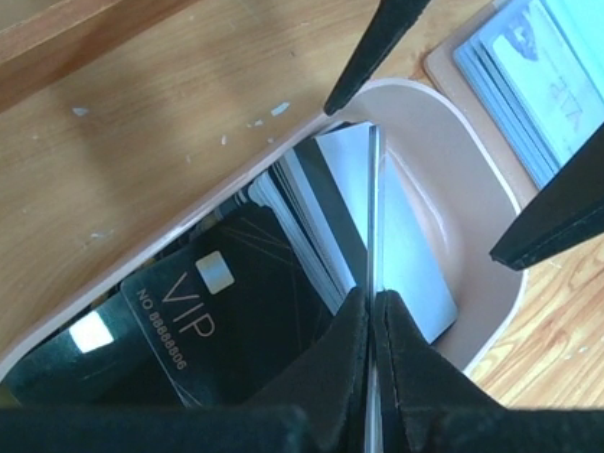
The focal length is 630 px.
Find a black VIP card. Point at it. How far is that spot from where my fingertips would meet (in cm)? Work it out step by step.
Where the fingertips would meet: at (377, 296), depth ~ 14.9 cm
Black VIP card: at (231, 312), depth ~ 18.7 cm
Forward = object depth - fingertip depth = 18.7 - 14.9 = 3.8 cm
Right of the fingertips ~ -4.4 cm
Down from the fingertips ~ 1.0 cm
Total distance = sqrt(forward**2 + right**2 + down**2) = sqrt(3.8**2 + (-4.4)**2 + 1.0**2) = 5.9 cm
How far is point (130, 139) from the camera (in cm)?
20.6
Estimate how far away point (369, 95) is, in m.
0.219
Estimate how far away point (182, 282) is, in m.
0.179
